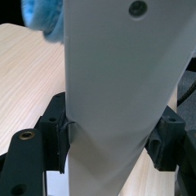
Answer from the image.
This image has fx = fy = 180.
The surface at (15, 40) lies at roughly 21.1 in from the camera.
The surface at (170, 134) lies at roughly 3.2 in from the camera.
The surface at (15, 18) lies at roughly 54.5 in from the camera.
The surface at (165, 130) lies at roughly 3.2 in from the camera.
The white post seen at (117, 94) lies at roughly 2.8 in from the camera.
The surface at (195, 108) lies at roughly 54.2 in from the camera.
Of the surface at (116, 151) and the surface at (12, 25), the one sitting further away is the surface at (12, 25).
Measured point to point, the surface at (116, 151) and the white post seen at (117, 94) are 1.5 in apart.
